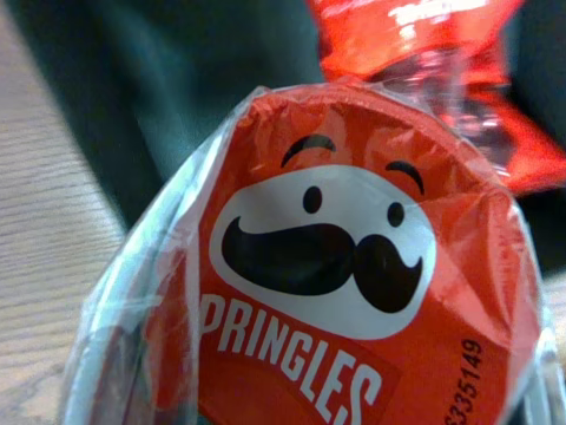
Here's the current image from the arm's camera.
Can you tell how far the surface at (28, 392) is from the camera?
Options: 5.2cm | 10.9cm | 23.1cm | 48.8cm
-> 23.1cm
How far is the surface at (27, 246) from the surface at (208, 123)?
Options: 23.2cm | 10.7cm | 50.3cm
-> 10.7cm
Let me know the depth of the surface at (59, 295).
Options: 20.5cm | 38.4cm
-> 20.5cm
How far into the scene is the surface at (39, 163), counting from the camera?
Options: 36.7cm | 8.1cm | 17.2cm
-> 17.2cm
